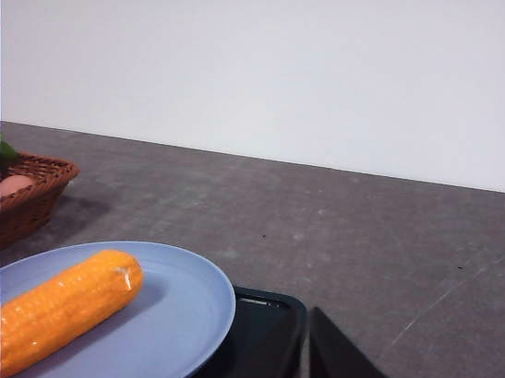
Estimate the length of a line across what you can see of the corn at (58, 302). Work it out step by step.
Real size ≈ 4.3 cm
Edge pixels: (47, 281), (78, 336)
Size in the image = √((78 − 47)² + (336 − 281)²) = 63 px
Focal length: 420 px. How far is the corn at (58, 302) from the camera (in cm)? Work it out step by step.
Distance = focal length × real size ÷ size in the image = 420 × 4.3 ÷ 63 = 28.7 cm
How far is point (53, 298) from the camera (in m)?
0.278
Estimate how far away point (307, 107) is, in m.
0.707
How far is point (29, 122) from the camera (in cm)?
81.2
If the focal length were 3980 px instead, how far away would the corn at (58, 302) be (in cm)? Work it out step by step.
Distance = focal length × real size ÷ size in the image = 3980 × 4.3 ÷ 63 = 271.7 cm
